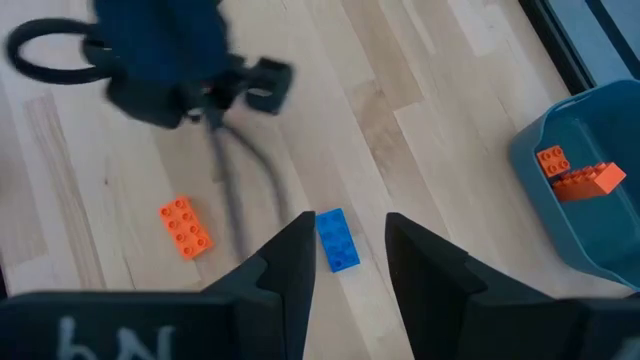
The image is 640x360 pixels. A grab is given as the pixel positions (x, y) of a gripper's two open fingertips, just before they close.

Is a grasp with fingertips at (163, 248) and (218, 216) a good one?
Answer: Yes

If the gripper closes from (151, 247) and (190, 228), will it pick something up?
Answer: No

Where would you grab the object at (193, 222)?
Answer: [[166, 241], [209, 215]]

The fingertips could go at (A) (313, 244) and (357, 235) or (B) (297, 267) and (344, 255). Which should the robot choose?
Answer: A

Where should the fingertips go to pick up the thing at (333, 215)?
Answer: [[312, 247], [357, 232]]

